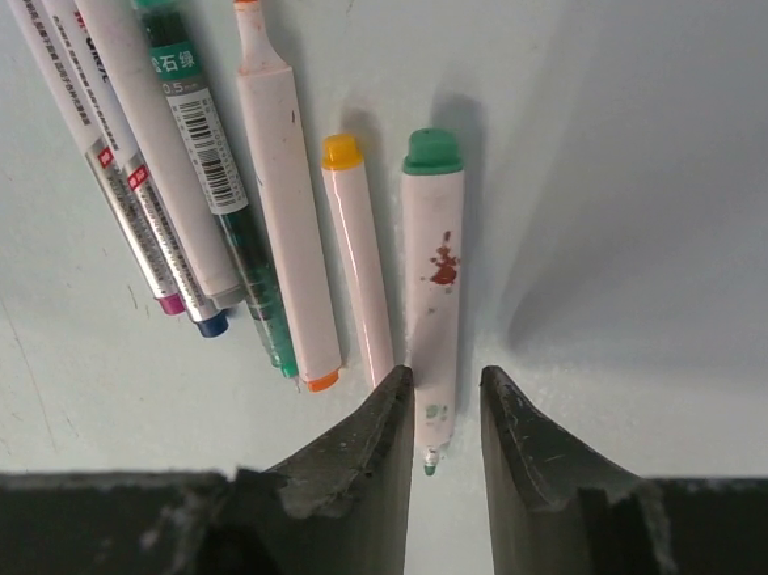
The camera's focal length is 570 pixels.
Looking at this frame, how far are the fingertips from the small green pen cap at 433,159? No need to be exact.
About 6 cm.
